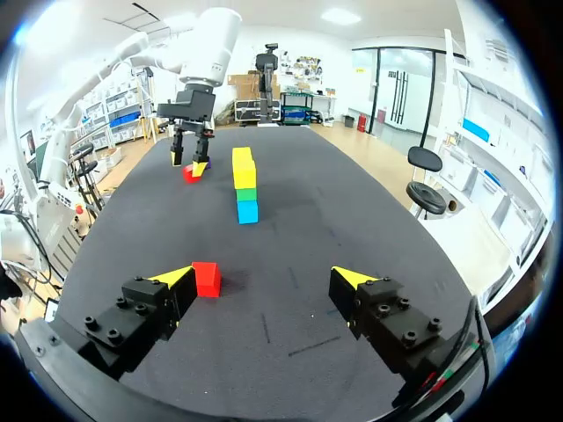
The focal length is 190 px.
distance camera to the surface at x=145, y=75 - 104.5 inches
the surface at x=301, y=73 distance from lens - 145.8 inches
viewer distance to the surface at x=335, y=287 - 3.6 inches
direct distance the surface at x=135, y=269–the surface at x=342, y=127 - 198.7 inches
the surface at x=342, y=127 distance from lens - 168.4 inches
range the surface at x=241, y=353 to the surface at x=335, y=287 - 5.1 inches
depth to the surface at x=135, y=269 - 8.0 inches
